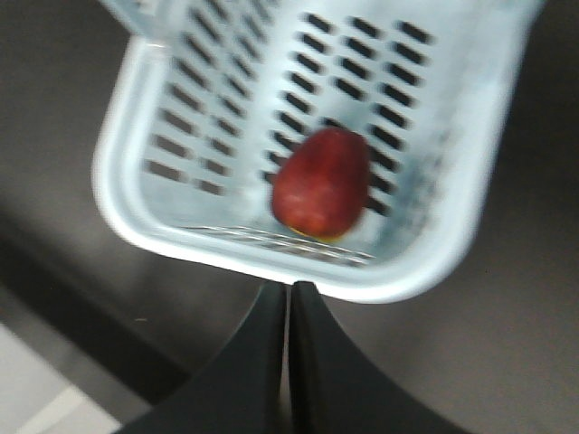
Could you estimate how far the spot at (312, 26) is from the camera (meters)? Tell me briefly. The spot at (312, 26) sits about 0.398 meters away.
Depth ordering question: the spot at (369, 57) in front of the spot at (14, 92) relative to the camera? yes
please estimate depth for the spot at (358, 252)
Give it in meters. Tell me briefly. It's 0.350 meters away.
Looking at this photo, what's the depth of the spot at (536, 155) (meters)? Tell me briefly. 0.349 meters or so.
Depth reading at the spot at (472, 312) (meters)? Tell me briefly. 0.344 meters, roughly.
